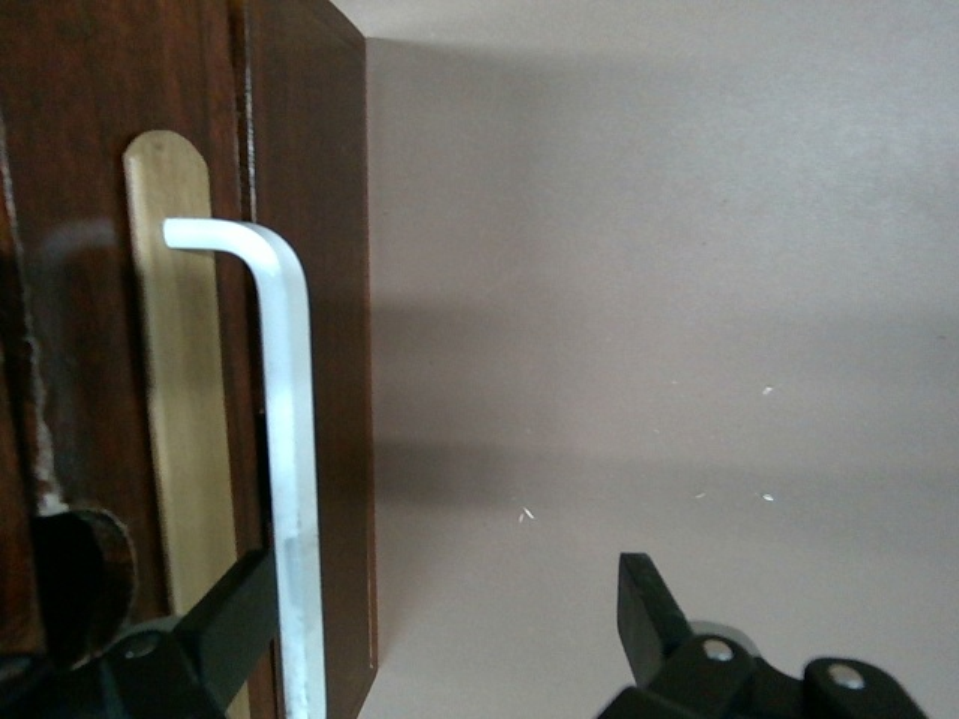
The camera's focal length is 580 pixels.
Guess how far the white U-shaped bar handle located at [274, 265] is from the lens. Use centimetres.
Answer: Depth: 14.0 centimetres.
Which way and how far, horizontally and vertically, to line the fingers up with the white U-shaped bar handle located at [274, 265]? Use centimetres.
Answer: Jog 4.0 centimetres to the left and 8.8 centimetres up.
